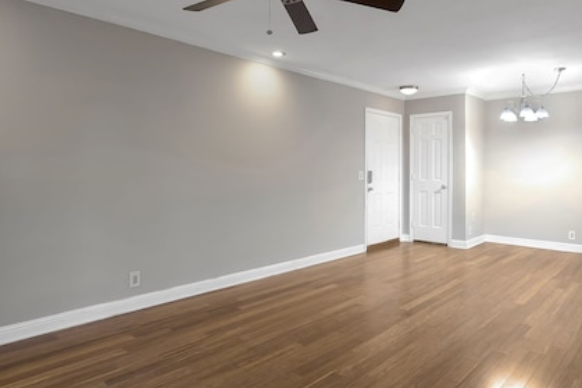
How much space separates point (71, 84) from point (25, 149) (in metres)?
0.59

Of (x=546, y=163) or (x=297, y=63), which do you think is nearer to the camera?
(x=297, y=63)

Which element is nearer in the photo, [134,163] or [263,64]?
[134,163]

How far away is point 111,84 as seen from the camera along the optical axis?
11.6ft

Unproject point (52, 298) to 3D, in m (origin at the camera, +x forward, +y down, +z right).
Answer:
(3.39, 0.77, -1.77)

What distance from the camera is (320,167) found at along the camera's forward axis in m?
5.23

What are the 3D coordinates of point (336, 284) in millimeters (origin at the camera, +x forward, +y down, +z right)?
(4391, 960, 516)

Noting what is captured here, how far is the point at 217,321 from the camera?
11.4ft

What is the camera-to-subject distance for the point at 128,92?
362cm

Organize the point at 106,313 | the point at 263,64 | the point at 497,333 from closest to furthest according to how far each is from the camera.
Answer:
1. the point at 497,333
2. the point at 106,313
3. the point at 263,64

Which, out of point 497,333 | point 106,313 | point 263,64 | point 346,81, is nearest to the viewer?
point 497,333

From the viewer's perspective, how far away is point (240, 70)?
4.35 meters

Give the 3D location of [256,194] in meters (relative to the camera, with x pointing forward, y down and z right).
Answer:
(4.56, -0.01, -0.36)

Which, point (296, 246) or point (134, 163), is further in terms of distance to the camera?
point (296, 246)

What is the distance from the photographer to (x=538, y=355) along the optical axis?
260cm

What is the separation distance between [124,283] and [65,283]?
17.1 inches

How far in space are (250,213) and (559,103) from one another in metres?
4.76

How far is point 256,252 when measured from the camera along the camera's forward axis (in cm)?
462

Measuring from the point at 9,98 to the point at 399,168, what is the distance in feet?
16.9

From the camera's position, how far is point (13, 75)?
3.14 meters

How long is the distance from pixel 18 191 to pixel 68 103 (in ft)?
2.39

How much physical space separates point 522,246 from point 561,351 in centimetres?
373

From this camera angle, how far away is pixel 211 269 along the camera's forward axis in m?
4.26
